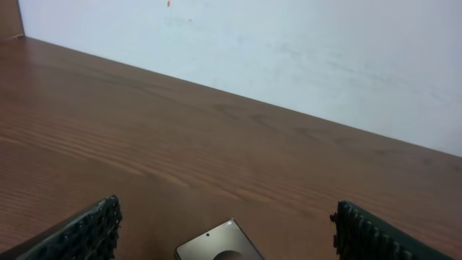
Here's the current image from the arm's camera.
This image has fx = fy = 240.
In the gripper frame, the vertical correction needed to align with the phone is 6 in down.
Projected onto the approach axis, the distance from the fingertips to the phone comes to 4 in.
